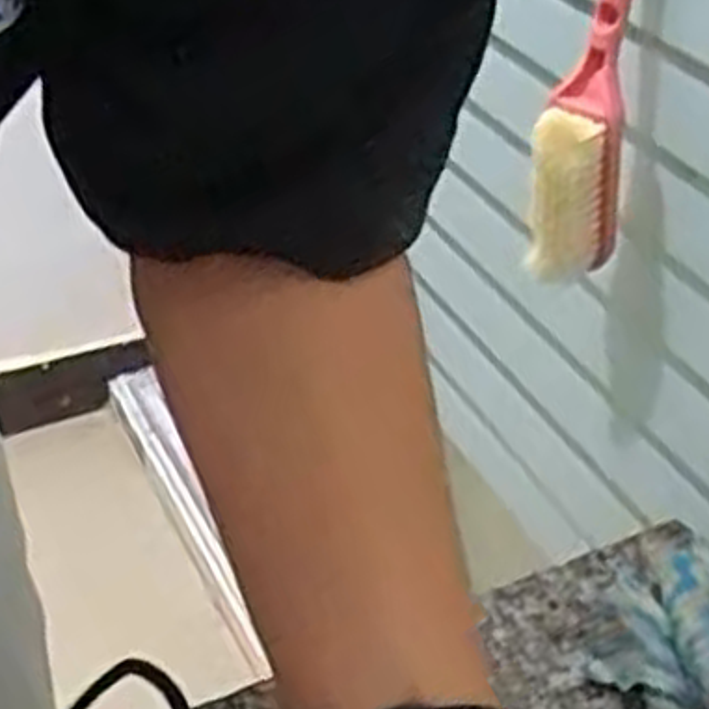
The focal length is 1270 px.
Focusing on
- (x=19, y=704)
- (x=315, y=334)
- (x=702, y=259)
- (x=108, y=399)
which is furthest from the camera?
(x=108, y=399)

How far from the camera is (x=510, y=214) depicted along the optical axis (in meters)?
0.626

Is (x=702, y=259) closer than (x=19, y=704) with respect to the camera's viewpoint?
Yes

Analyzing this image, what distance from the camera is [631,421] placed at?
58.0cm

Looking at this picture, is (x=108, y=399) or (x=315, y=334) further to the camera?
(x=108, y=399)

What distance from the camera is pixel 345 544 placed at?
30.3 cm

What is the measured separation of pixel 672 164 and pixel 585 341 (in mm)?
118

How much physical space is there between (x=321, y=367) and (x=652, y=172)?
0.254 metres

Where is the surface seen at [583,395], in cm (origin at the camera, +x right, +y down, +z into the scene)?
(11.1, 2.0, 61.1)

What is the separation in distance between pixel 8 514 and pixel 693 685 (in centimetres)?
31.9

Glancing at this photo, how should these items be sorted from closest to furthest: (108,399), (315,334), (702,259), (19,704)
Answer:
1. (315,334)
2. (702,259)
3. (19,704)
4. (108,399)

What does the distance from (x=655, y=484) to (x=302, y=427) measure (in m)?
0.304

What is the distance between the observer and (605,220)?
518 millimetres

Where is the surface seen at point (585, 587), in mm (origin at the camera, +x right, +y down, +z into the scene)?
(84, 84, 458)

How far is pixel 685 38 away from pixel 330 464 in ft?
0.839

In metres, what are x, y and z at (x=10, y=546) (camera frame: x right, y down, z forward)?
(-0.154, 0.086, 0.586)

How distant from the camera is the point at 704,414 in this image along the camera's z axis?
0.526 meters

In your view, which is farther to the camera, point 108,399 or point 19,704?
point 108,399

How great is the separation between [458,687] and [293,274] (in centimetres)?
10.7

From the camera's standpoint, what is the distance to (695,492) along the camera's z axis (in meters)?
0.546

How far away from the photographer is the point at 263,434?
319mm

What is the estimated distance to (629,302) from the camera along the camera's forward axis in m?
0.558

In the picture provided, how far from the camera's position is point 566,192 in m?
0.500
